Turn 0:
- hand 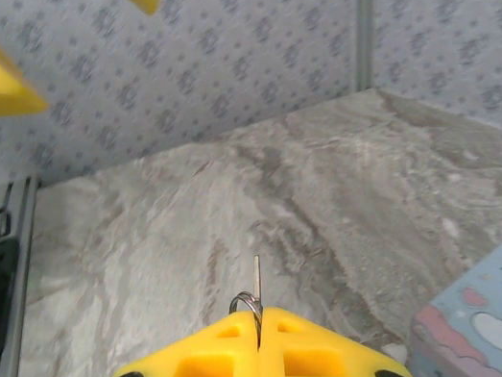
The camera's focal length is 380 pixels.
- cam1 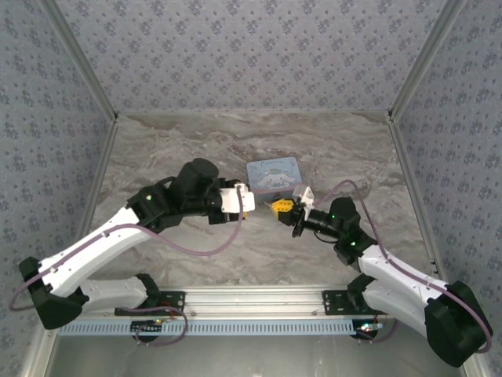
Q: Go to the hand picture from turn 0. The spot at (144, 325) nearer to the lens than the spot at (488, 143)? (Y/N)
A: Y.
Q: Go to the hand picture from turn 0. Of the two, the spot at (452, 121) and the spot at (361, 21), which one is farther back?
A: The spot at (361, 21).
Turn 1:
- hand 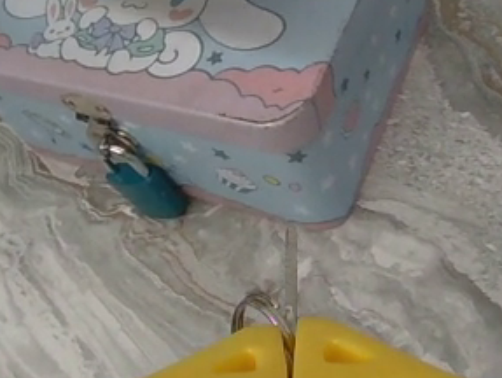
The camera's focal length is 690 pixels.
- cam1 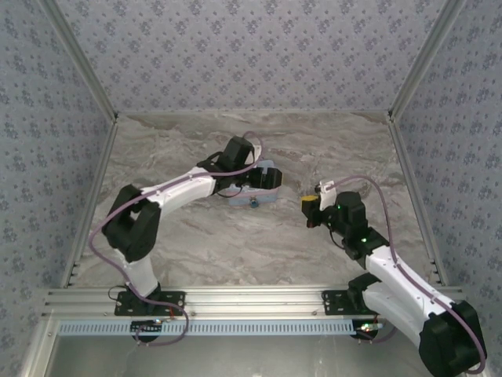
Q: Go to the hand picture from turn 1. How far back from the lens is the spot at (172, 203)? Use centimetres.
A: About 28.1 cm.
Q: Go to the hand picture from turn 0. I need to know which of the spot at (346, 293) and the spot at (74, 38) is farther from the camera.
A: The spot at (74, 38).
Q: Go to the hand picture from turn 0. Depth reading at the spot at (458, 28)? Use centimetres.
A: About 63.7 cm.
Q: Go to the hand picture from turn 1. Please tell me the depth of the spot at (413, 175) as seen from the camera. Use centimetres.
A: About 26.5 cm.
